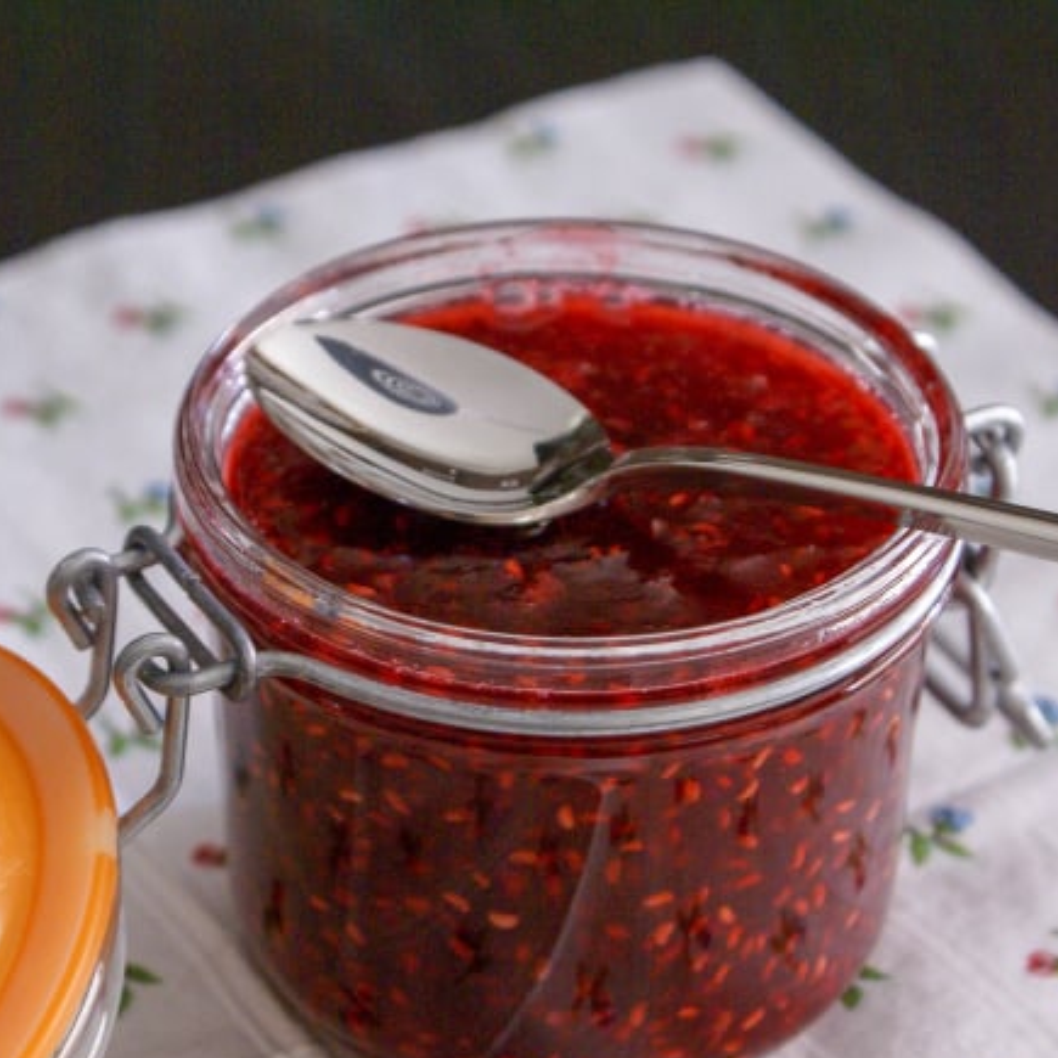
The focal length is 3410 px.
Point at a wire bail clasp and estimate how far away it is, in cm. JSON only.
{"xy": [986, 636], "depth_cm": 43.6}
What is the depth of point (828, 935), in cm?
41.0
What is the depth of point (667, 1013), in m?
0.400
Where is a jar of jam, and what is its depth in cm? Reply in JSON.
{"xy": [563, 674], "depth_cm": 36.9}
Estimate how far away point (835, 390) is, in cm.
42.0
